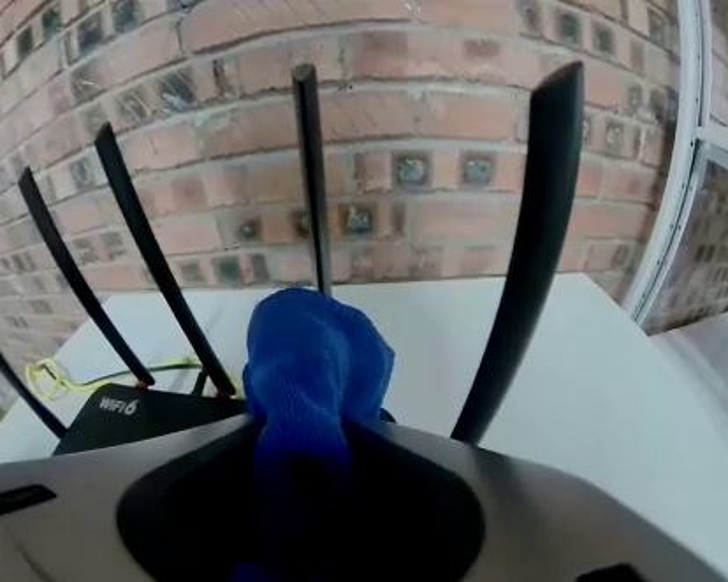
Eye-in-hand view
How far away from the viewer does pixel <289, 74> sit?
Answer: 22.6cm
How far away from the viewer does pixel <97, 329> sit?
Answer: 27.9cm
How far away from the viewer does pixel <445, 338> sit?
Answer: 29.8cm
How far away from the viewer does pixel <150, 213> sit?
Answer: 29.2cm
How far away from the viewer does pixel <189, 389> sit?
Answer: 21.9cm
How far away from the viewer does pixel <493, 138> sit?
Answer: 28.5cm
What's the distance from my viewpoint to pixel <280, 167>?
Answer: 28.4cm
